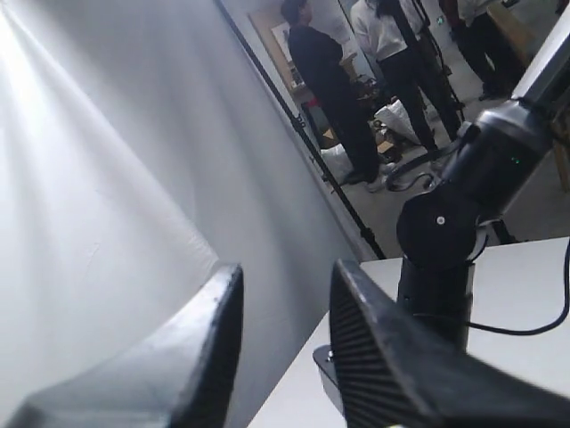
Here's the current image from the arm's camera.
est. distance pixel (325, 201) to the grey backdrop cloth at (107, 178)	22.5in
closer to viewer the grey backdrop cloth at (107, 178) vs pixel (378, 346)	Pixel (378, 346)
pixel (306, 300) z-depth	41.5in
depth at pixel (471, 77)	119.3in
